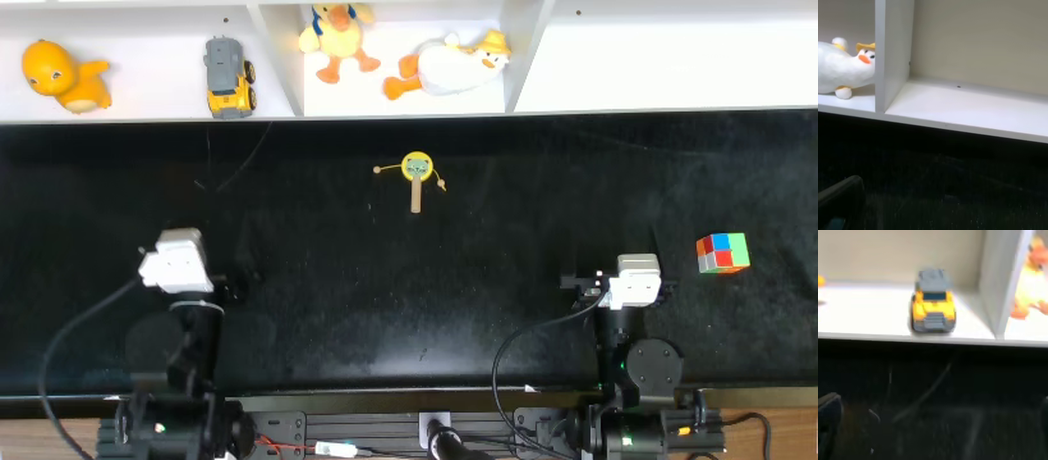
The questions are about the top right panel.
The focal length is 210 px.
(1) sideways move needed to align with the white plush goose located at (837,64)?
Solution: left: 19.1cm
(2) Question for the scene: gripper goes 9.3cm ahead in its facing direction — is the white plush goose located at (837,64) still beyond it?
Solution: yes
